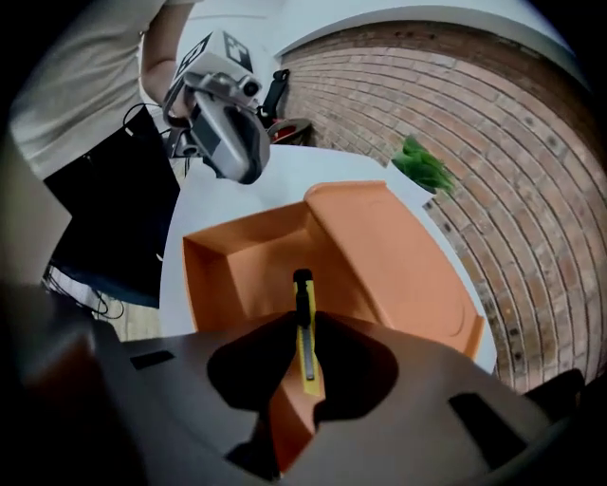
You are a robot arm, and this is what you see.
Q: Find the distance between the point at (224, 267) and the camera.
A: 6.4 inches.
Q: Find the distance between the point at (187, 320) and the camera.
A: 4.7 inches.
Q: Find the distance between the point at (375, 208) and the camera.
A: 6.5 inches.
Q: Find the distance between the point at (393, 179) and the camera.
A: 8.9 inches.
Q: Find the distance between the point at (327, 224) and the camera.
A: 5.4 inches.
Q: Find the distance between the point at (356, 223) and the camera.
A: 5.7 inches.
